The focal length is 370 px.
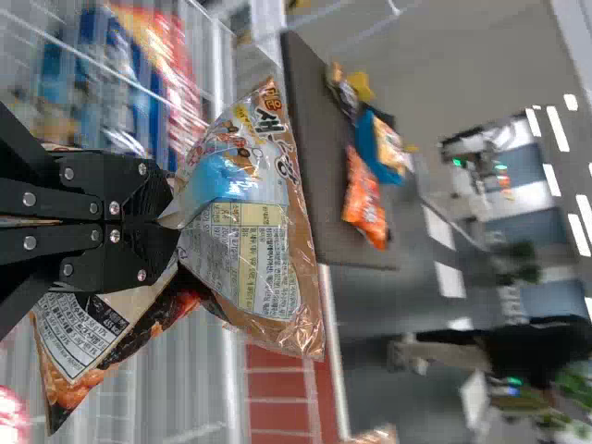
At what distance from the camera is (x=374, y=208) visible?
123.8cm

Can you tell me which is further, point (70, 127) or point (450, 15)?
point (450, 15)

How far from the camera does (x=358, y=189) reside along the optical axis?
1186 mm

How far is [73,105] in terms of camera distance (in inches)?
15.41

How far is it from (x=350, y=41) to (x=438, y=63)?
0.385 meters

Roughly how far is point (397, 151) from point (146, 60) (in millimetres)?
1166

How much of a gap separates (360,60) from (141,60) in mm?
1329

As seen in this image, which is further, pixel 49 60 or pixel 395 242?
pixel 395 242

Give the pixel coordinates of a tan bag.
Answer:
(251, 180)

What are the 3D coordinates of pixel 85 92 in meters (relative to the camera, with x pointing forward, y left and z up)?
(0.393, 0.233, 0.138)

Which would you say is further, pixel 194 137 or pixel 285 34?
pixel 285 34

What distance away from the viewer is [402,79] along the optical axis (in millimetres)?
1600

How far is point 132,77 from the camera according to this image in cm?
39.7

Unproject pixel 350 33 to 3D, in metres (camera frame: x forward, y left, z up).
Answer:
(1.484, -0.204, 0.764)

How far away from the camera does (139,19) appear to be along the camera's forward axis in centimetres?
42.1

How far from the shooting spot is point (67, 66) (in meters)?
0.398

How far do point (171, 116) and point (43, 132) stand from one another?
0.448ft

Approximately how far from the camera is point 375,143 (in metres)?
1.367
